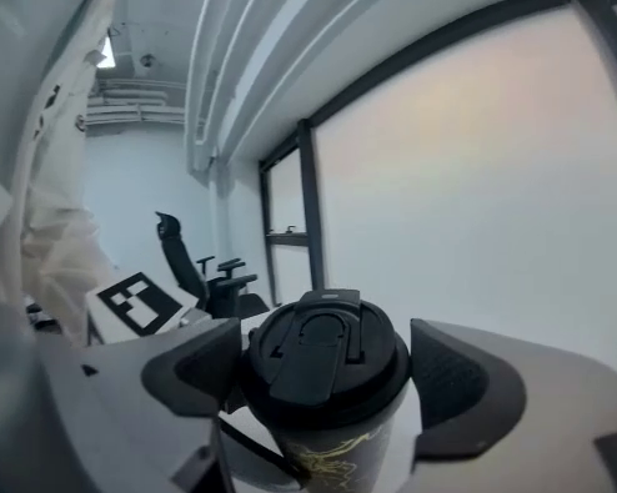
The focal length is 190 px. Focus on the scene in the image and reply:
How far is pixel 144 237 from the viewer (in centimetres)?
223.5

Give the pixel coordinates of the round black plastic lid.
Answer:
[322,346]

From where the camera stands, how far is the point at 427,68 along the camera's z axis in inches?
20.80

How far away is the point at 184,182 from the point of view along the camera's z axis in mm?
2447

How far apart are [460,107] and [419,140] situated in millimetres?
222

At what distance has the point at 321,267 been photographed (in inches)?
52.32

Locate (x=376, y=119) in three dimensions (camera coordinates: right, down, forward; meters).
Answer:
(0.351, -0.663, 0.819)

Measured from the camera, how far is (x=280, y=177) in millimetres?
1733

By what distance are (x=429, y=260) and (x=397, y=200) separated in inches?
12.33

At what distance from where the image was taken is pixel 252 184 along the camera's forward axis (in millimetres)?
2017

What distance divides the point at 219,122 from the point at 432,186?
5.707 ft

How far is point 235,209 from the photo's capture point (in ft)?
6.907

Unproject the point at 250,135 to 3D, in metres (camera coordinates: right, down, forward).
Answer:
(-0.498, -0.920, 1.394)

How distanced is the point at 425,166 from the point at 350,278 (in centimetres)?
76.9

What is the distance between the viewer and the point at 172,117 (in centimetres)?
202.8

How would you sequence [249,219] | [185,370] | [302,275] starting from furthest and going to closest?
1. [249,219]
2. [302,275]
3. [185,370]

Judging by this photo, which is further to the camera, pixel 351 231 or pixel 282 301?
pixel 282 301

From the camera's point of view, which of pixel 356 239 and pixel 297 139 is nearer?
pixel 356 239
